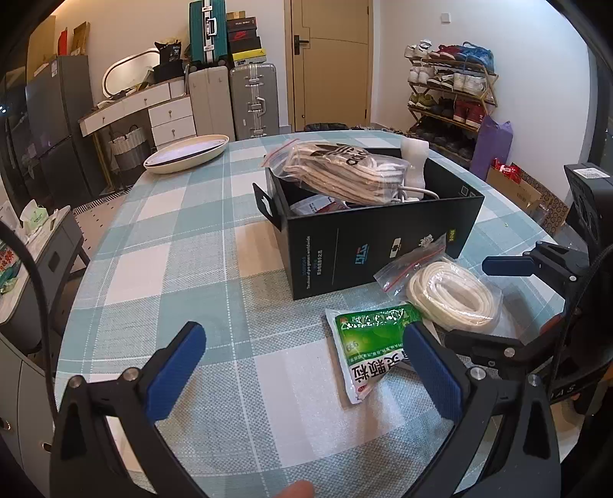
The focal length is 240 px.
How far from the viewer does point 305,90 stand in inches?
75.26

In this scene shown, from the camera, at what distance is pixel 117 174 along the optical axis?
4.819ft

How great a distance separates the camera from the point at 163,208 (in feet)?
0.952

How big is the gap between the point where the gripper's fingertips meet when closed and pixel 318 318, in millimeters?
39

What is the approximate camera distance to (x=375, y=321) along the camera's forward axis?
0.152 metres

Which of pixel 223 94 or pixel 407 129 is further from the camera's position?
pixel 407 129

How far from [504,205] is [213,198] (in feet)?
1.595

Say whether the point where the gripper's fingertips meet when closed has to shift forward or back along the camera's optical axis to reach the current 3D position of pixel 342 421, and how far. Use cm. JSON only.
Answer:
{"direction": "back", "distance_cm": 2.0}

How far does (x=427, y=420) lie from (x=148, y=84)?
6.921 feet

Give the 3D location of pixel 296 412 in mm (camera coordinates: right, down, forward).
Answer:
(-5, 93, 116)

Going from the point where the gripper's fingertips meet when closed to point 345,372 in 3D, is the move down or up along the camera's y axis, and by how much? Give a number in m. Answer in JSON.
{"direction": "down", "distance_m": 0.037}

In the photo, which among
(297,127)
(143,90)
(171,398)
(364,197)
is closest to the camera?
(171,398)

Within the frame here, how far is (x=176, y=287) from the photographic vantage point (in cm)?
18.6

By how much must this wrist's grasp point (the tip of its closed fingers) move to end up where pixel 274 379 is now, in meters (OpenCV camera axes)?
(-0.019, 0.043, 0.002)

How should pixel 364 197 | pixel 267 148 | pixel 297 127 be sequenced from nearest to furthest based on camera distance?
pixel 364 197
pixel 267 148
pixel 297 127

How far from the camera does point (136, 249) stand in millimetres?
225

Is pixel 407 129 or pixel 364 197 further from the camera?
pixel 407 129

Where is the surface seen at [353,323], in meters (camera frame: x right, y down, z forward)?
(0.033, 0.046, 0.153)

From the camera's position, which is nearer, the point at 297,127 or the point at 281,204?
the point at 281,204

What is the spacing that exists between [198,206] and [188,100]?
1.635 meters

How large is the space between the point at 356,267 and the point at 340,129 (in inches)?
49.93

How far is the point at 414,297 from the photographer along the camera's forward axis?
15.9 centimetres

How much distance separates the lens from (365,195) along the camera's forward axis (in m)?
0.150

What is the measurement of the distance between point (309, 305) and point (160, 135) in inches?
74.68

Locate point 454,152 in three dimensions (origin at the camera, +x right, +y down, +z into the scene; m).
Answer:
(0.977, -0.669, 1.206)

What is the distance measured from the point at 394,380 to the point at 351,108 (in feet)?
8.780

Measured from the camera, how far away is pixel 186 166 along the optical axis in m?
0.380
